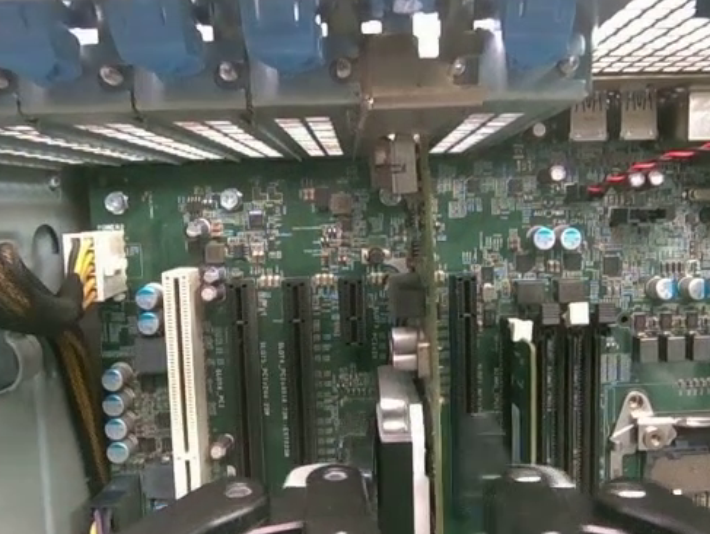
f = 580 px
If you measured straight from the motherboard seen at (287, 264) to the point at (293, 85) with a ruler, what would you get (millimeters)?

Straight line: 118mm.

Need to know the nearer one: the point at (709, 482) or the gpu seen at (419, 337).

Going with the gpu seen at (419, 337).

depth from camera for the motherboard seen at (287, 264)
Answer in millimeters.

About 214mm from the camera.

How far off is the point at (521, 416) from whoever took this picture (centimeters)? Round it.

It's about 20cm away.

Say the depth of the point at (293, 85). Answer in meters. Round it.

Approximately 0.10m.

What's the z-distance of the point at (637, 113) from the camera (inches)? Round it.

It's 8in away.

